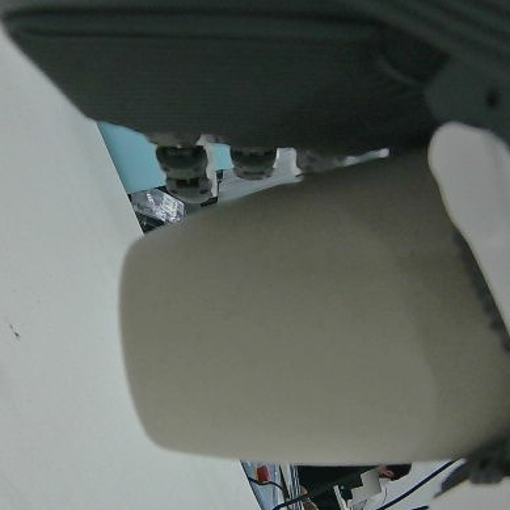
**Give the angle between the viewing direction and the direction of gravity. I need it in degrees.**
Roughly 83°

